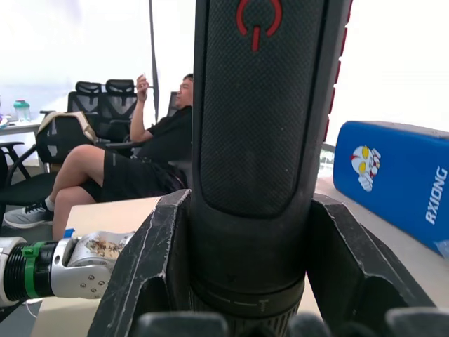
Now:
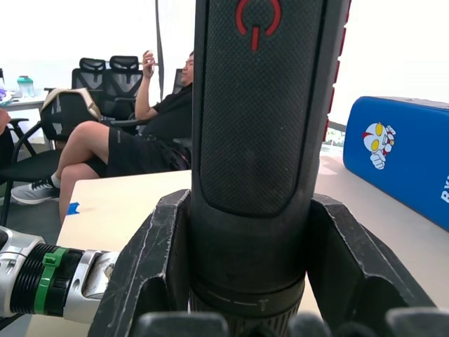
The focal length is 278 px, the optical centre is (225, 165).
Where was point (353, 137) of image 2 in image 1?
[341, 160]
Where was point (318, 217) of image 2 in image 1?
on the gripper
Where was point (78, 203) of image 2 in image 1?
[73, 230]
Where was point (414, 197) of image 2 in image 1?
[401, 218]
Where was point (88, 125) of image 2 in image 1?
[84, 148]
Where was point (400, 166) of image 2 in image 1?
[387, 188]
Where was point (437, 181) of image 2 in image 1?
[420, 202]
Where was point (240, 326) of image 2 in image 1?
on the gripper
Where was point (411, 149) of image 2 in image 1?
[396, 171]
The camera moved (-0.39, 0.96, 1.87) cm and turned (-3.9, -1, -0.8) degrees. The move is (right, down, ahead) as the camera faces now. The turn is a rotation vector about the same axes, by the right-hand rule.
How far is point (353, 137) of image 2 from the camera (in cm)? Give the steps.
Same point in image 1: (341, 160)
Lens distortion: small
Without the rotation = (341, 160) rotated by (3.9, 1, 0.8) degrees = (347, 143)
Disparity in x = 347 - 353 = -6 px, too small to triangulate
Depth by eye ≈ 66.8 cm
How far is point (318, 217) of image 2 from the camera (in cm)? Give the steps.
Same point in image 1: it moves with the camera, so can't triangulate
Depth by eye ≈ 7.5 cm
